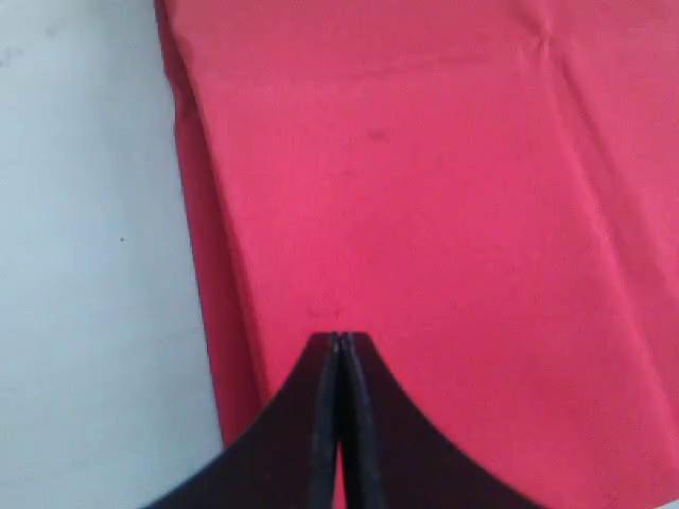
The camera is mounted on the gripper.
Say how much deeper point (450, 275) sits than point (467, 462). Answer in a sentence.
Answer:
Measured from the camera, point (450, 275) sits behind point (467, 462) by 8.0 inches.
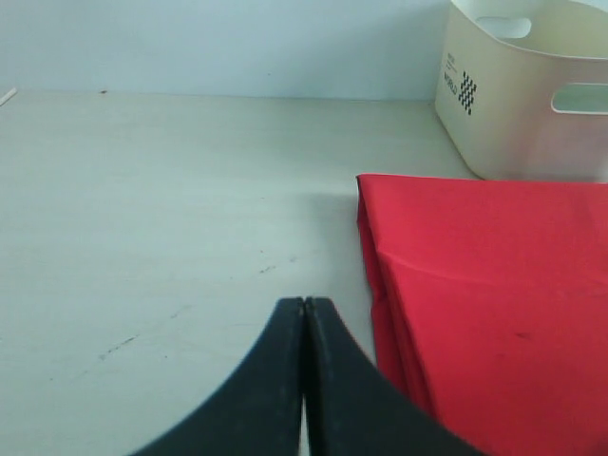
Say how much deeper point (268, 99) sits than point (194, 212). Answer in a sentence.
Answer:
Measured from the camera, point (268, 99) sits behind point (194, 212) by 8.4 inches.
